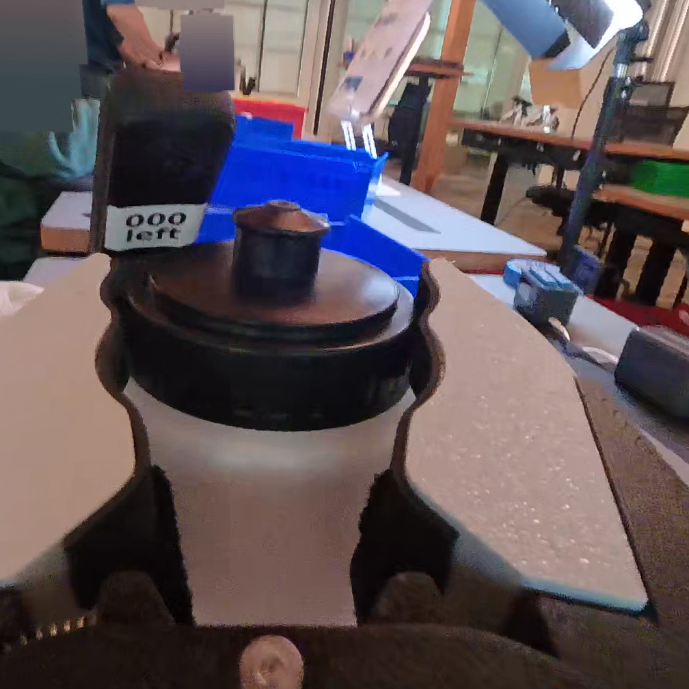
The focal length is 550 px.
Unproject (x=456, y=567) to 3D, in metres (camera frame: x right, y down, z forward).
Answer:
(0.012, 0.026, 0.071)

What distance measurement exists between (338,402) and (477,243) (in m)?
0.84

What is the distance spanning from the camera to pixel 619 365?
59.4 centimetres

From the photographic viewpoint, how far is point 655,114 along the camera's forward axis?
10.772ft

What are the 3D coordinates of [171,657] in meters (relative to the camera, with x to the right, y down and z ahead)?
(-0.017, 0.029, 0.052)

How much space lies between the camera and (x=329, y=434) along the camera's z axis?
0.11 metres

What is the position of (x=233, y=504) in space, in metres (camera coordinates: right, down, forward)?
(-0.066, 0.089, 0.316)

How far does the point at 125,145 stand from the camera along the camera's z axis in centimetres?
16.8

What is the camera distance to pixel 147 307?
10.5 centimetres

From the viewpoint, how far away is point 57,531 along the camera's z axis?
0.06 meters

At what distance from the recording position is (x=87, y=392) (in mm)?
82

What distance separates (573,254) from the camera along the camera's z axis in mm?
739

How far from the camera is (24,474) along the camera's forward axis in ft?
0.23
